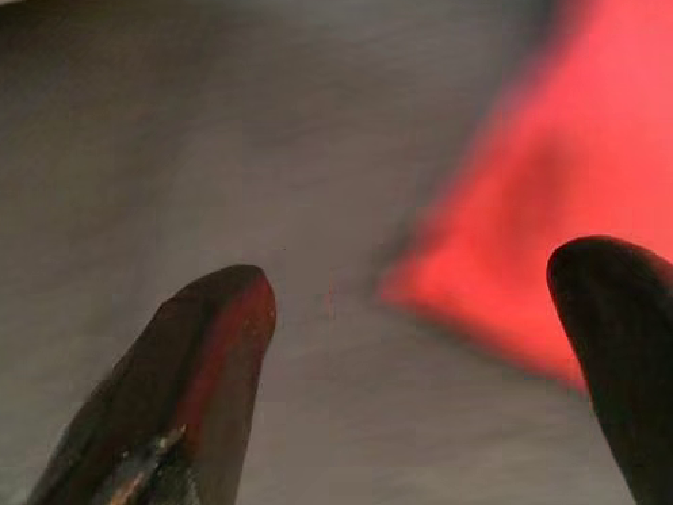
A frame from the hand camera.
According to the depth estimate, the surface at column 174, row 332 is 2.7 inches from the camera.
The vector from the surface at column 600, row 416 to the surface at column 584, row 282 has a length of 0.8 inches.
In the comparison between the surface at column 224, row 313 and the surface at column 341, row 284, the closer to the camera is the surface at column 224, row 313.
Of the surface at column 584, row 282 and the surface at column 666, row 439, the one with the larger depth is the surface at column 584, row 282.
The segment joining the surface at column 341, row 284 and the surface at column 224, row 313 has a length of 8.5 inches.
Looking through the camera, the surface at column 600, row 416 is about 3.3 inches away.
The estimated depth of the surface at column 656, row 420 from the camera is 2.7 inches.
